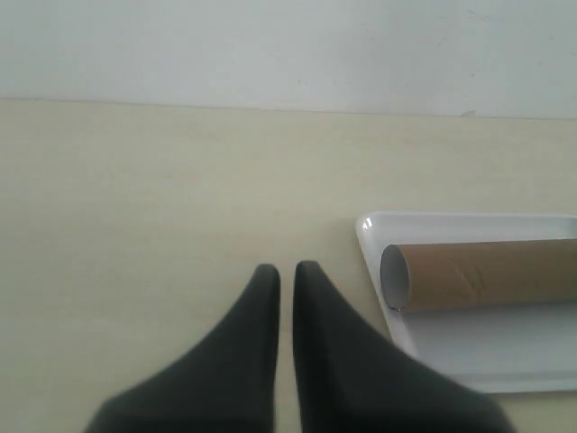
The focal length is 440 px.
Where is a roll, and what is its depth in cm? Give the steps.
Location: (425, 277)
Opposite edges: (478, 243), (480, 306)
Apparent span = √((480 − 478)² + (306 − 243)²) = 63 px
Real span ≈ 4.8 cm
Depth = focal length × real span / apparent span = 440 × 4.8 / 63 = 33.5 cm
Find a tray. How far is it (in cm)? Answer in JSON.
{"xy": [498, 349], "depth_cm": 32.9}
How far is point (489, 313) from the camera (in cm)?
35.6
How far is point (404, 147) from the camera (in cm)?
60.4
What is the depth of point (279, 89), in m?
0.668
